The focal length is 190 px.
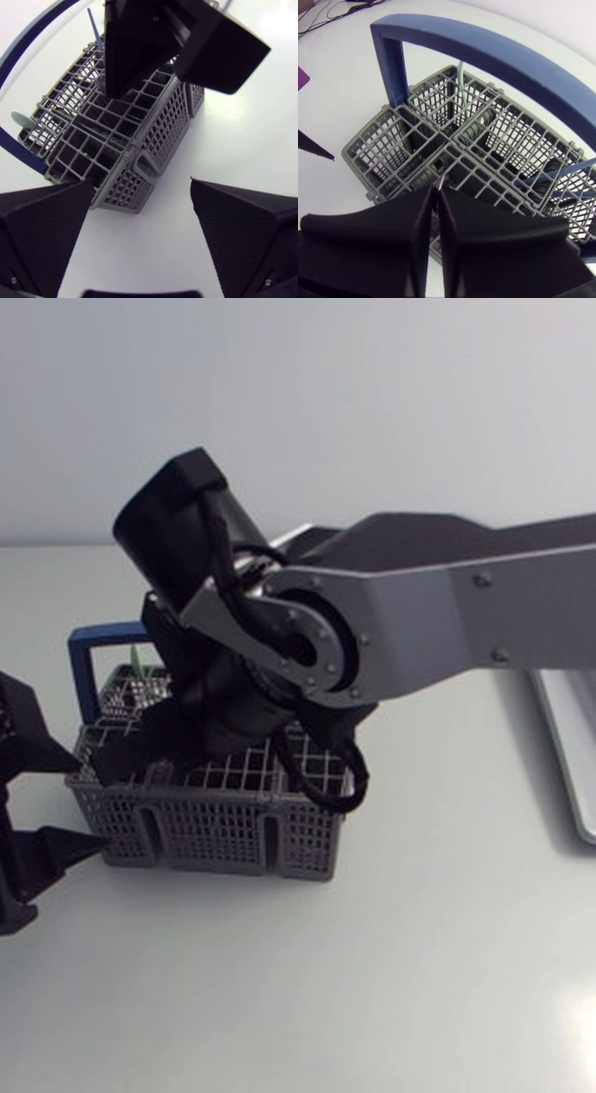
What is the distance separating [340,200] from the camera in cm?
24.2

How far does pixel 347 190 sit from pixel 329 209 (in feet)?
0.14

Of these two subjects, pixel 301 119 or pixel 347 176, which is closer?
pixel 347 176

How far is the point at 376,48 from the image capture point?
0.10m

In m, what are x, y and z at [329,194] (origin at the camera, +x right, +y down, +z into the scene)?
(-0.179, 0.072, 0.245)

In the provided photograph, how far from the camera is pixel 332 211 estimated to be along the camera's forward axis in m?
0.23

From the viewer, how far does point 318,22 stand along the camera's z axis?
1.791ft

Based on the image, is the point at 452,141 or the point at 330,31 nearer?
the point at 452,141

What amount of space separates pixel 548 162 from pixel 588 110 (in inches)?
4.22

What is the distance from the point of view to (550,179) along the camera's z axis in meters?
0.13

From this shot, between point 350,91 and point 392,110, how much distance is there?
0.811 ft

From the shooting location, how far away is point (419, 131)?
6.02 inches

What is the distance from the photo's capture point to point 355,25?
1.571ft

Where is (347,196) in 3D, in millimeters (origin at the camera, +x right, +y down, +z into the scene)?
(-145, 72, 245)

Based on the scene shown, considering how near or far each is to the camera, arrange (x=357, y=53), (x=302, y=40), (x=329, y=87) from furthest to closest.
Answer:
(x=302, y=40)
(x=357, y=53)
(x=329, y=87)

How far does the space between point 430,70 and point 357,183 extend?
0.837 ft

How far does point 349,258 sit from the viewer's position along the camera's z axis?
3.4 cm

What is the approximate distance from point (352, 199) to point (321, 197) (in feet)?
0.20

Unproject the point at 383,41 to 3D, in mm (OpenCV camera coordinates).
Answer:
(-38, -65, 97)

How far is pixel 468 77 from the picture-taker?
177 mm

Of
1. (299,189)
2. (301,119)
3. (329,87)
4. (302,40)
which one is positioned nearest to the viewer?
(299,189)

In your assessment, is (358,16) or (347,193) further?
(358,16)
